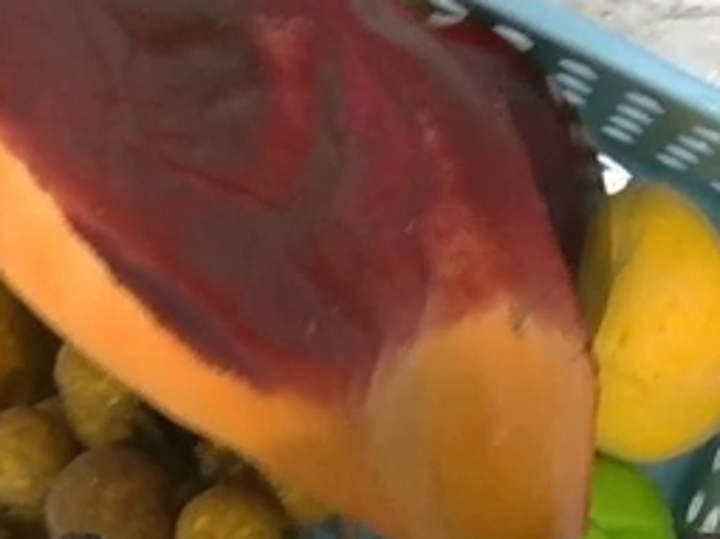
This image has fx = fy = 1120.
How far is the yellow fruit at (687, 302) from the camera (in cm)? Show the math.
Real span ≈ 6.0 cm
Edges: (678, 192), (701, 450)
Span in the image = √((701 − 678)² + (450 − 192)²) = 259 px
Distance = focal length × real span / span in the image = 1120 × 6.0 / 259 = 25.9 cm
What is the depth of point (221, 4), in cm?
16.3
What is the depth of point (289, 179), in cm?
15.8
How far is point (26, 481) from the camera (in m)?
0.239
